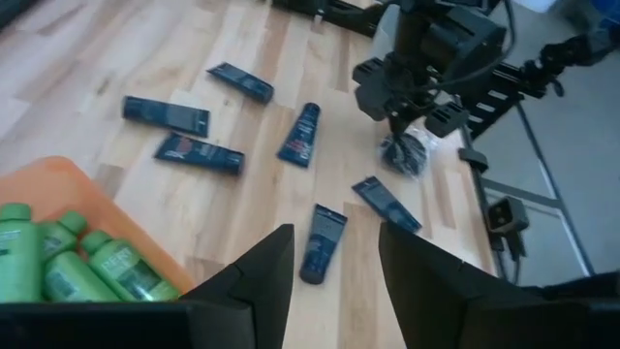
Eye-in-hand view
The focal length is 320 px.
Say whether the cap at column 98, row 237 is left of the gripper. (yes/no)
=> yes
How far forward is the cap at column 98, row 237, measured from the fingertips along where the gripper points in m?
=> roughly 0.151 m
Move the end effector until it points at the green bottle at column 117, row 263 — how far in each direction, sideways and vertical in m?
=> left: 0.184 m / down: 0.111 m
Measured only along the gripper's pointing direction, how far away from the fingertips is the green bottle at column 117, row 263 in m?
=> roughly 0.138 m
